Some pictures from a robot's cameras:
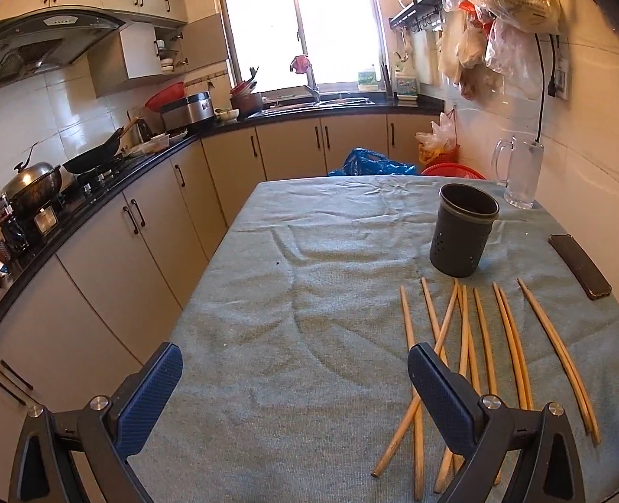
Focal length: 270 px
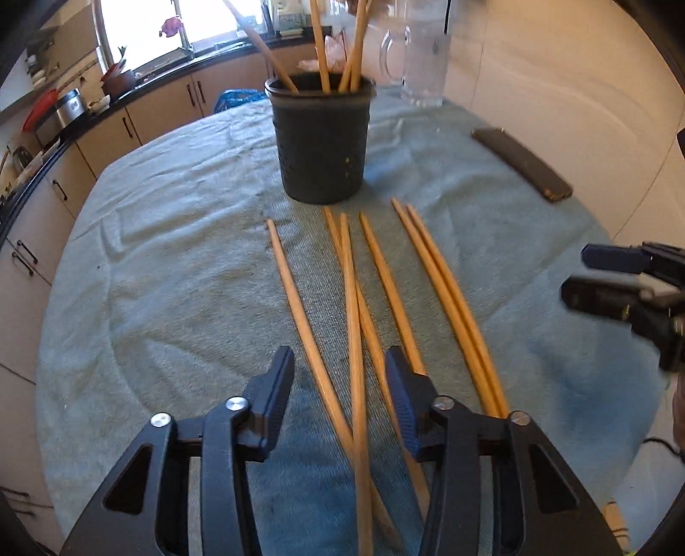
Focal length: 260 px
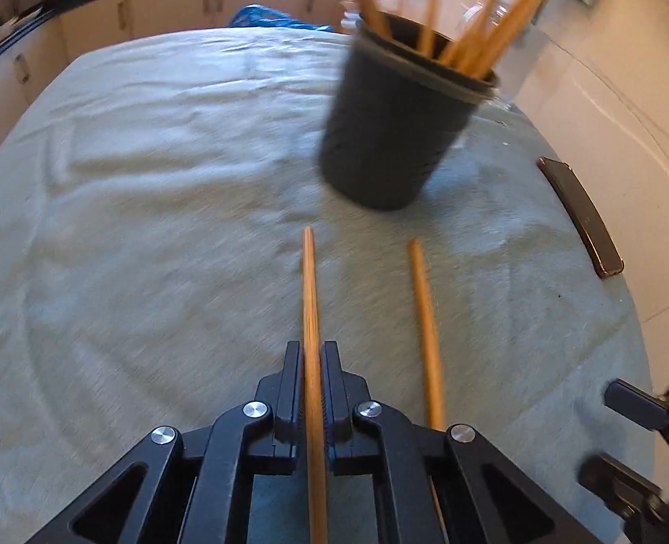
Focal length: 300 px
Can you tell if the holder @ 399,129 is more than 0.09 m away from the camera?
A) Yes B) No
A)
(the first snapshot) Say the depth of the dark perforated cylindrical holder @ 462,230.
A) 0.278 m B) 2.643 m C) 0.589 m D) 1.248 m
A)
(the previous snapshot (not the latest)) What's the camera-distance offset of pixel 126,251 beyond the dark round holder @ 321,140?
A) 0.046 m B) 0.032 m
B)
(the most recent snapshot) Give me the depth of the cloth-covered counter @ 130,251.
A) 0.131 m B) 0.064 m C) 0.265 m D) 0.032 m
A)
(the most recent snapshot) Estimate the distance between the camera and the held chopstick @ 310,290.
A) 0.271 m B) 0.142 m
B)
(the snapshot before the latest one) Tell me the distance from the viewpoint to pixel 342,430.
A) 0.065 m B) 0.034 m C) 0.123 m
C)
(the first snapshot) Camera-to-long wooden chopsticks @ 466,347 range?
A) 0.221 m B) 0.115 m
A)
